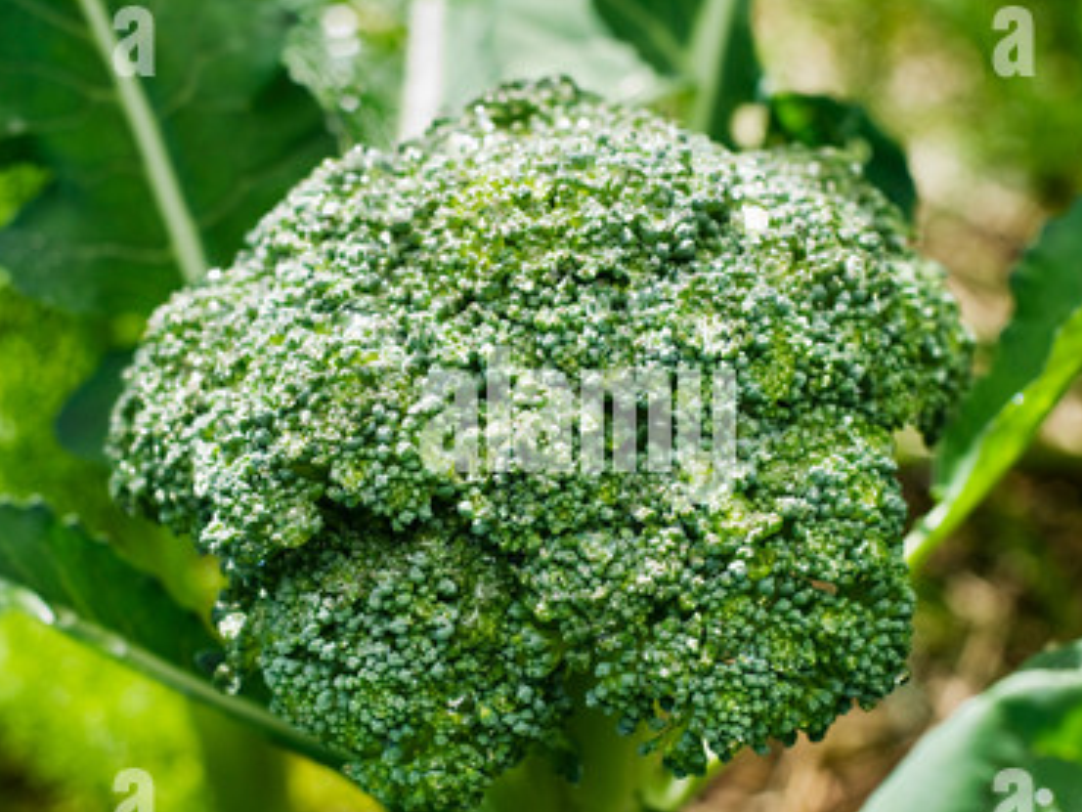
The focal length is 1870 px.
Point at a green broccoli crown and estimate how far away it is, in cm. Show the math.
Location: (508, 537)
Opposite edges: (115, 491), (954, 397)
Size in pixels = sqrt((954 - 115)**2 + (491 - 397)**2) = 844 px
Real size ~ 14.1 cm
Depth = focal length * real size / size in pixels = 1870 * 14.1 / 844 = 31.2 cm
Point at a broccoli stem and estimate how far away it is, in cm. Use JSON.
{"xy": [584, 804], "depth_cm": 34.9}
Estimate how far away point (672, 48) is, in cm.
42.9
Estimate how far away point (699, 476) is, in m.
0.308
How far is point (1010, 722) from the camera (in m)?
0.264
